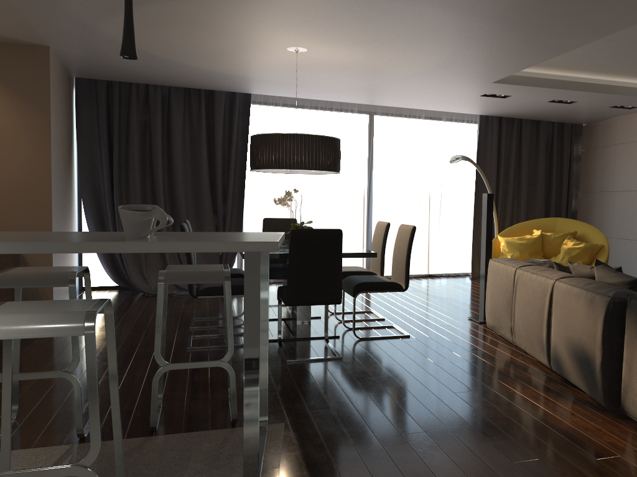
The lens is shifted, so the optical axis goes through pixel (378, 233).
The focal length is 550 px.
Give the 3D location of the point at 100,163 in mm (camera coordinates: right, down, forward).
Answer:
(-3365, -841, 6619)

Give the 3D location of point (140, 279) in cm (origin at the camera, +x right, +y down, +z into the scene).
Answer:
(-286, 56, 659)

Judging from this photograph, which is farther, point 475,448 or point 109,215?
point 109,215

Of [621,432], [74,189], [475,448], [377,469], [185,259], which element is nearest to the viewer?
[377,469]

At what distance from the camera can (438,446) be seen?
2.62 meters

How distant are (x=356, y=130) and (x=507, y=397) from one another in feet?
17.6

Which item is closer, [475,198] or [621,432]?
[621,432]

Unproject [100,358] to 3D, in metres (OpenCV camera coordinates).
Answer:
(-2.00, 0.90, 3.94)

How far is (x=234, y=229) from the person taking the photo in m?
7.27

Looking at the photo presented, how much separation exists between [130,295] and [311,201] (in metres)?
2.65

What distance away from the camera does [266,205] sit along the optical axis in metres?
7.54

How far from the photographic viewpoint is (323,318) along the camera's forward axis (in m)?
5.39

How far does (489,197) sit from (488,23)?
1.80 metres

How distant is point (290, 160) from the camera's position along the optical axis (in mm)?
4508

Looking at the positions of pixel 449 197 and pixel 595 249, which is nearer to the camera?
pixel 595 249

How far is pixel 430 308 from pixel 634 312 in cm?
327

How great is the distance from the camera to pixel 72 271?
8.59 ft

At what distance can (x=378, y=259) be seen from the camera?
545 cm

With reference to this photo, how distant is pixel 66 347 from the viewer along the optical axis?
165 inches

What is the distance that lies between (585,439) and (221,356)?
2.56 meters

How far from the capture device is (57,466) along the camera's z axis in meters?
1.65

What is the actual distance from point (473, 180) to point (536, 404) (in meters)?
5.91

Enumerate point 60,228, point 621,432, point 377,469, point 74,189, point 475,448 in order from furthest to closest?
point 74,189 → point 60,228 → point 621,432 → point 475,448 → point 377,469
